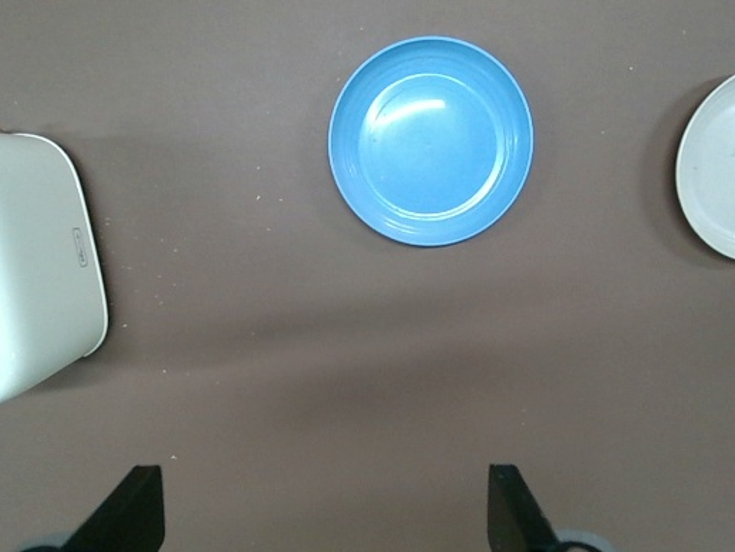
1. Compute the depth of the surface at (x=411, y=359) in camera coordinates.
approx. 59.4 cm
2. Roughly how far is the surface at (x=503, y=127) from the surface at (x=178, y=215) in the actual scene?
approx. 34.1 cm
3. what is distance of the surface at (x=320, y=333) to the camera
approx. 58.8 cm
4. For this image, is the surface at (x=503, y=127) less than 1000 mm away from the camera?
yes
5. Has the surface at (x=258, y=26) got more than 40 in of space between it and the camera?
no
